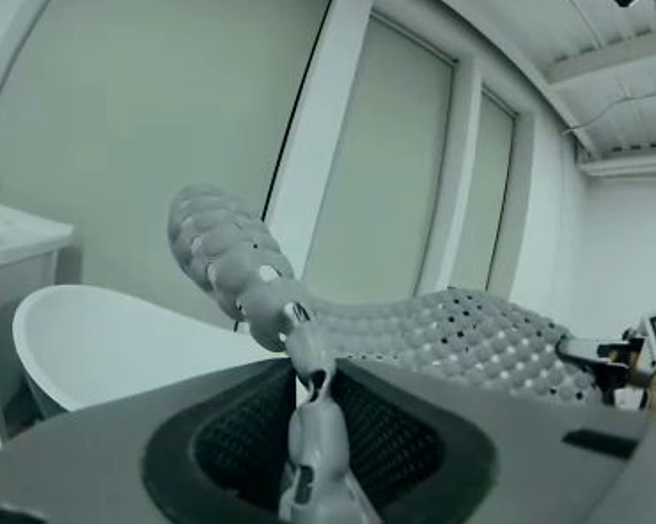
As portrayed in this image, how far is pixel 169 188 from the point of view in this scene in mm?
1052

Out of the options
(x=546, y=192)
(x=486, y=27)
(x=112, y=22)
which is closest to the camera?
(x=112, y=22)

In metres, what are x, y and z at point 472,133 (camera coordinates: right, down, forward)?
(0.919, -0.777, 1.454)

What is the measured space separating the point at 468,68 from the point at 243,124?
155.2 centimetres

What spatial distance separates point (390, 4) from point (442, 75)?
58.4cm

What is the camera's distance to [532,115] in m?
1.710

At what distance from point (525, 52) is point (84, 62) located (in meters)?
2.787

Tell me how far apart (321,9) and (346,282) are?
1.567 m

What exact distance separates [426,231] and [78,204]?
184.9 cm

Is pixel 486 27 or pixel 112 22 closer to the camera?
pixel 112 22

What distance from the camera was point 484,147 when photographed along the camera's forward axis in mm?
1733

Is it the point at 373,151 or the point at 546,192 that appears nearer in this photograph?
the point at 373,151

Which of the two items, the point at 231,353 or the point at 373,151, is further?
the point at 373,151

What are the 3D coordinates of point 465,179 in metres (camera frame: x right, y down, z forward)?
(0.835, -0.477, 1.477)

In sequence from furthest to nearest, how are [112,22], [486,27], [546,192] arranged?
[546,192] → [486,27] → [112,22]

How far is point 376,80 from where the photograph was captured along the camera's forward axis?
1.310 meters

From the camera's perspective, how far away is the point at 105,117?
33.94 inches

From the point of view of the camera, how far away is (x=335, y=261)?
4.505ft

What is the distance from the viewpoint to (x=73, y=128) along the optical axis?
80.8 centimetres

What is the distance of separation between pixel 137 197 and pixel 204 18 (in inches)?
38.01

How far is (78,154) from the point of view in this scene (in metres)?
0.849

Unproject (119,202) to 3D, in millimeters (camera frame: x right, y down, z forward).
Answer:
(-928, -243, 976)

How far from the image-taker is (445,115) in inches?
60.54
